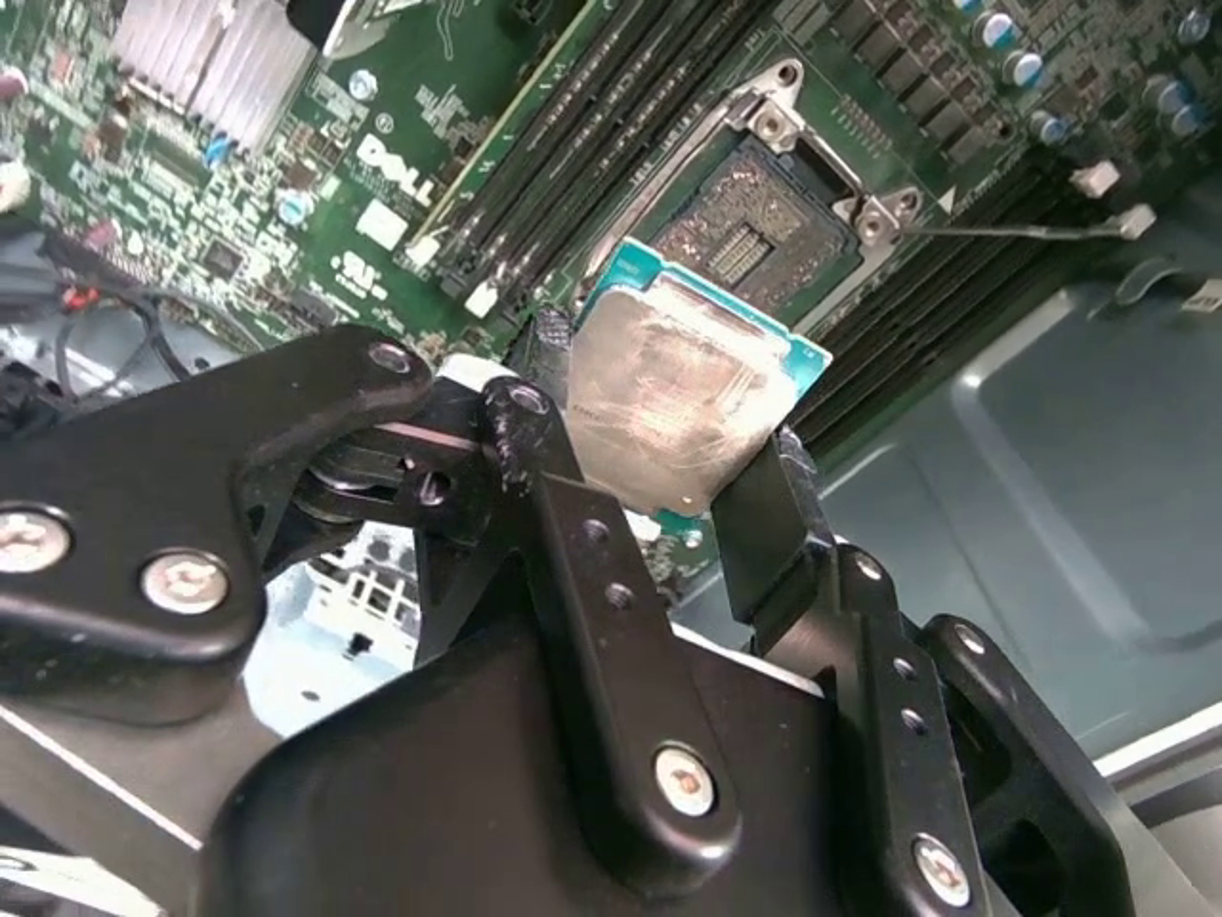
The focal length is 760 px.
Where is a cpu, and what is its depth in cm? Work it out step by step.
Pixel: (673, 398)
Endpoints: (574, 336), (761, 448)
Size in pixels = √((761 - 574)² + (448 - 336)²) = 218 px
Real size ≈ 4.2 cm
Distance from the camera = focal length × real size / size in pixels = 760 × 4.2 / 218 = 14.6 cm
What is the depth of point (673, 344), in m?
0.135
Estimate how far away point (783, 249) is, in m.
0.246
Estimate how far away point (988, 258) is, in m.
0.247
